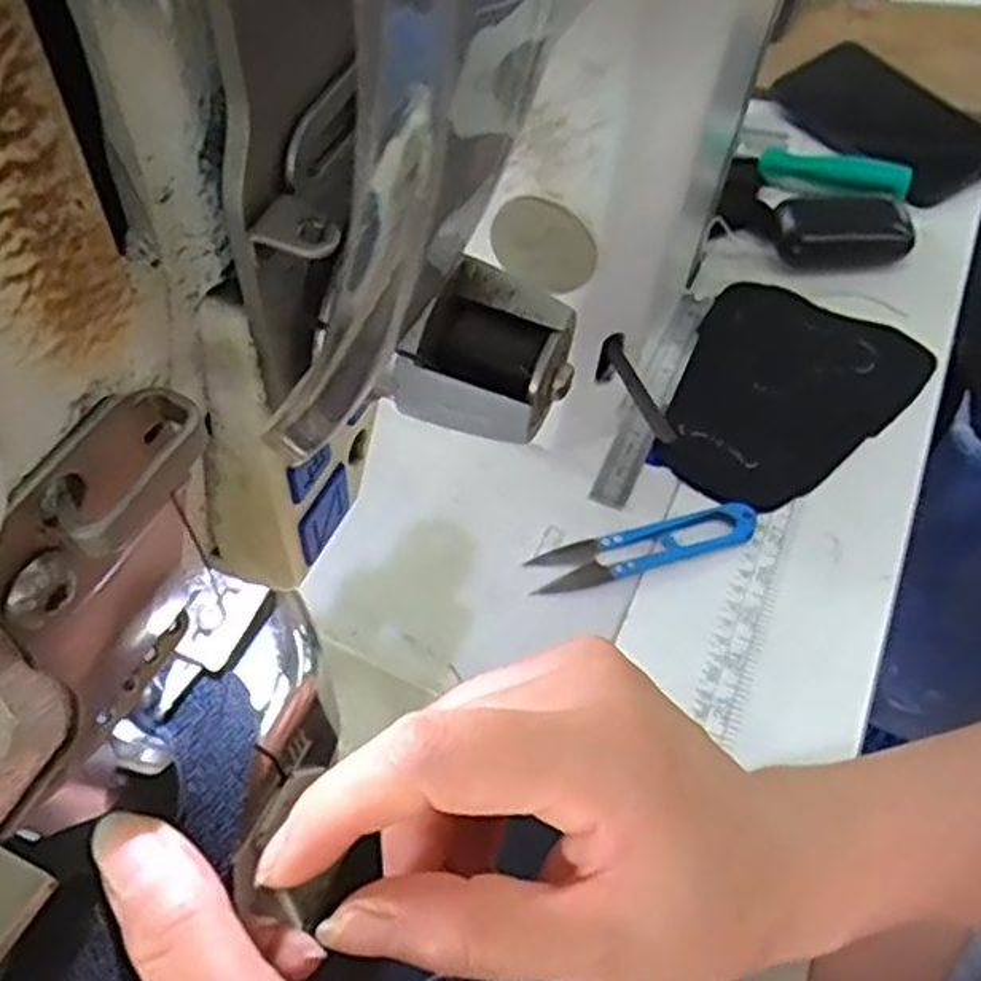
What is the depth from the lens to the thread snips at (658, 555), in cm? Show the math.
Edges: (525, 565), (751, 509)
Real size across the line of sight ≈ 11.7 cm
Apparent size = √((751 − 525)² + (565 − 509)²) = 233 px
Focal length ≈ 900 px
Distance from the camera = focal length × real size ÷ apparent size = 900 × 11.7 ÷ 233 = 45.2 cm
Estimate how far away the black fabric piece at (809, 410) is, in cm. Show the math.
Edges: (700, 323), (908, 407)
Real size across the line of sight ≈ 12.7 cm
Apparent size = √((908 − 700)² + (407 − 323)²) = 224 px
Distance from the camera = focal length × real size ÷ apparent size = 900 × 12.7 ÷ 224 = 51.0 cm
